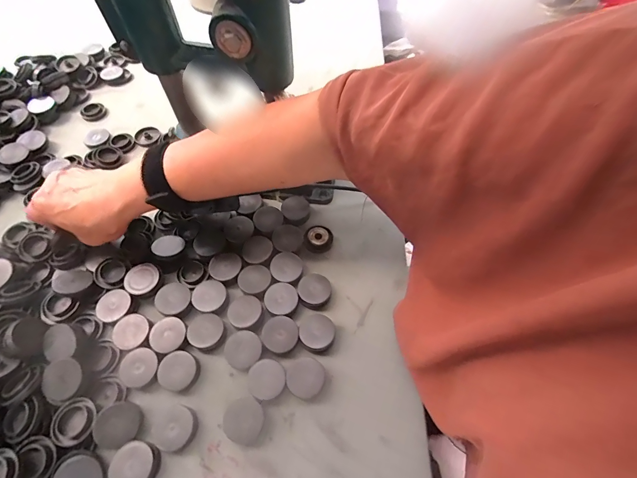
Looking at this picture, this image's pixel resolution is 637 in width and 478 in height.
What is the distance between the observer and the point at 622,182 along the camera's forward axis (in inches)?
5.24

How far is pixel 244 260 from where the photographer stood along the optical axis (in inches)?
13.58

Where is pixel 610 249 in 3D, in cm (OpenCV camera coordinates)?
(12.9, 0.5, 14.7)

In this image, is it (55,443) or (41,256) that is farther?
(41,256)

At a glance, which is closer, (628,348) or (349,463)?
(628,348)

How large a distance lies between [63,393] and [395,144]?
32.7 cm

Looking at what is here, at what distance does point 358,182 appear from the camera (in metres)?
0.263

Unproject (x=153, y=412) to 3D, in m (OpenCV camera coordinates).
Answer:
(-0.139, 0.147, 0.281)

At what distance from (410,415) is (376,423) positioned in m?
0.030

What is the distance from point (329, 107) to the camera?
229 millimetres

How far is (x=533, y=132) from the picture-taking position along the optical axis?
0.482 feet

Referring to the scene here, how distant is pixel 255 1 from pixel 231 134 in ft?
0.312

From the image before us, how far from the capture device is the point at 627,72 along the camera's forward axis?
0.121 meters

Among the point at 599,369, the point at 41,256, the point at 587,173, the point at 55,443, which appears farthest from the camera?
the point at 41,256

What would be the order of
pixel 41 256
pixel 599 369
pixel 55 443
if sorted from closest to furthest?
1. pixel 599 369
2. pixel 55 443
3. pixel 41 256

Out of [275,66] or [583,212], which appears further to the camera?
[275,66]

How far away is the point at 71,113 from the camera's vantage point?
48.1 centimetres

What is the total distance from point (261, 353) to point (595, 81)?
11.20 inches

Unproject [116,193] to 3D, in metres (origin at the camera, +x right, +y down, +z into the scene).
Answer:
(-0.168, -0.038, 0.276)

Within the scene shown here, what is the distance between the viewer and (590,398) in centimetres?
16.5

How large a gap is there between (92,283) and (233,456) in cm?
20.9

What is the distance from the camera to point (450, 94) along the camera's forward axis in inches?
6.93

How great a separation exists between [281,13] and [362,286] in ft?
0.832
